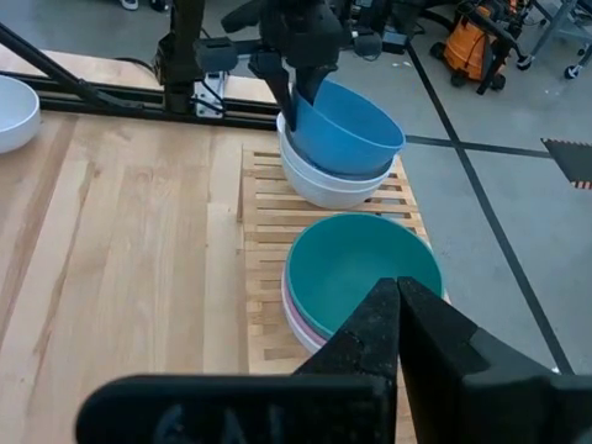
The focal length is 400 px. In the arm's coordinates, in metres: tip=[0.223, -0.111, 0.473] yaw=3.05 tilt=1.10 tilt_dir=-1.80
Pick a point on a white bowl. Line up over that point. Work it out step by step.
White bowl: at (326, 188)
Where the gripper would land: below the picture
Error right in the picture ≈ 0.021 m
Error up in the picture ≈ 0.288 m
Picture right, in the arm's axes = (cos(yaw), sin(yaw)) = (cos(3.05), sin(3.05)) = (-0.996, 0.091)
Picture up, in the arm's axes = (-sin(yaw), cos(yaw)) = (-0.091, -0.996)
Move = error right × picture right + error up × picture up = 0.021 × (-0.996, 0.091) + 0.288 × (-0.091, -0.996) = (-0.047, -0.285) m
Target = tip + move = (0.223, -0.111) + (-0.047, -0.285) = (0.176, -0.396) m
Length of the move = √((-0.047)² + (-0.285)²) = 0.289 m
Lined up before the move (within 0.02 m)? 0.289 ≥ 0.02, so no
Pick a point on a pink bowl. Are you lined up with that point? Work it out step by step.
Pink bowl: at (294, 316)
Where the gripper would land: below the picture
Error right in the picture ≈ 0.001 m
Error up in the picture ≈ 0.119 m
Picture right, in the arm's axes = (cos(yaw), sin(yaw)) = (cos(3.05), sin(3.05)) = (-0.996, 0.091)
Picture up, in the arm's axes = (-sin(yaw), cos(yaw)) = (-0.091, -0.996)
Move = error right × picture right + error up × picture up = 0.001 × (-0.996, 0.091) + 0.119 × (-0.091, -0.996) = (-0.012, -0.118) m
Target = tip + move = (0.223, -0.111) + (-0.012, -0.118) = (0.211, -0.229) m
Length of the move = √((-0.012)² + (-0.118)²) = 0.119 m
Lined up (within 0.02 m)? 0.119 ≥ 0.02, so no
